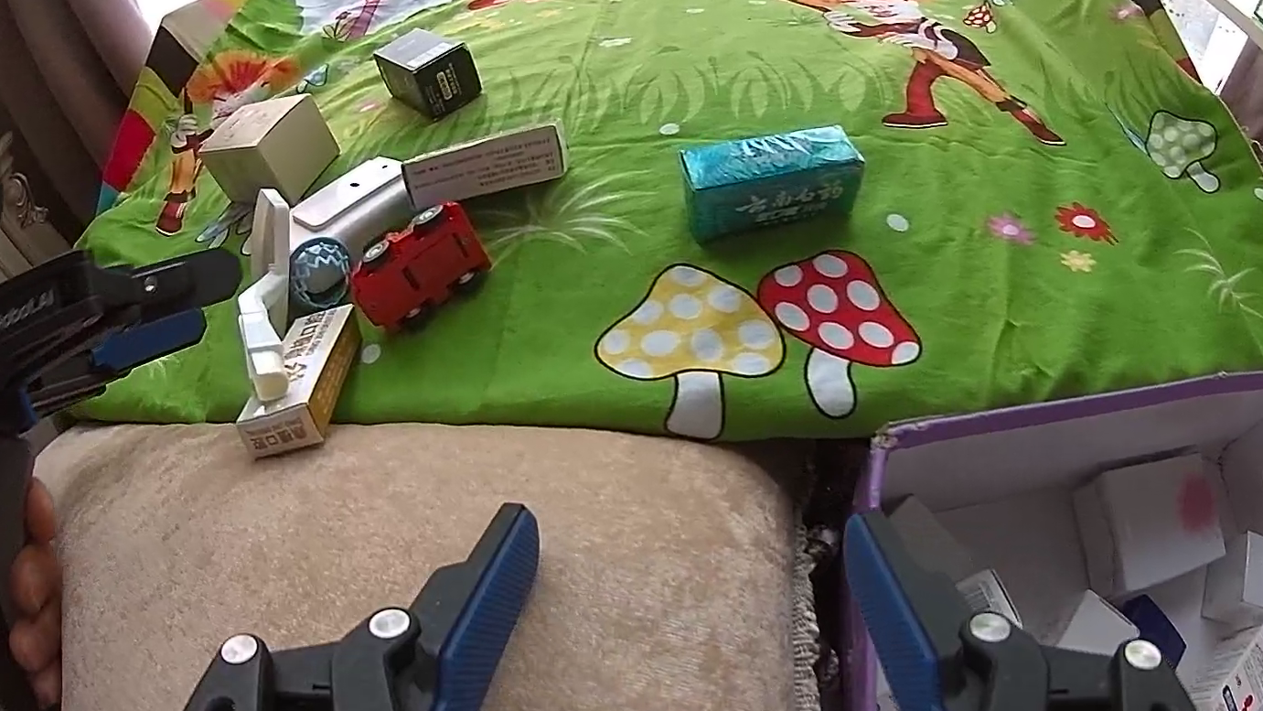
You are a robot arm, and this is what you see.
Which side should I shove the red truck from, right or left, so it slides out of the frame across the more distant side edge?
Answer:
Left
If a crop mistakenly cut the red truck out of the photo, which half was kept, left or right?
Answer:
Right
